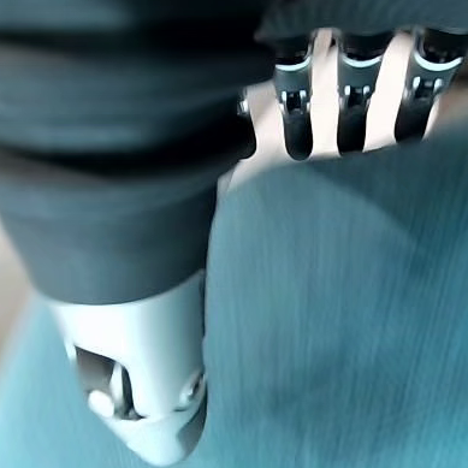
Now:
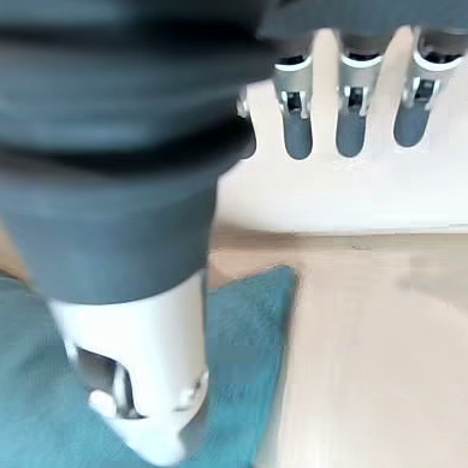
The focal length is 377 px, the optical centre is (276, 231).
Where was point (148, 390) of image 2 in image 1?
on the gripper
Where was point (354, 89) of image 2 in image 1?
on the gripper
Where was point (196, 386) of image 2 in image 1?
on the gripper
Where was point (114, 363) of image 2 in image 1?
on the gripper
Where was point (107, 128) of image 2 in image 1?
on the gripper
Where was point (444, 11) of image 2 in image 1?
on the gripper
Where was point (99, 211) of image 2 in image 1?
on the gripper
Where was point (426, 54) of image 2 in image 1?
on the gripper
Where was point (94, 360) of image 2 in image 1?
on the gripper
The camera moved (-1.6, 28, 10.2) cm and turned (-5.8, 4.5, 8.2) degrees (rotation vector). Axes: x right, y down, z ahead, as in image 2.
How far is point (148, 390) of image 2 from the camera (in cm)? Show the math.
Same point in image 1: it moves with the camera, so can't triangulate
Estimated depth ≈ 6.7 cm
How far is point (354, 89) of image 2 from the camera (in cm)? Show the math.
Same point in image 1: it moves with the camera, so can't triangulate
Estimated depth ≈ 15.4 cm
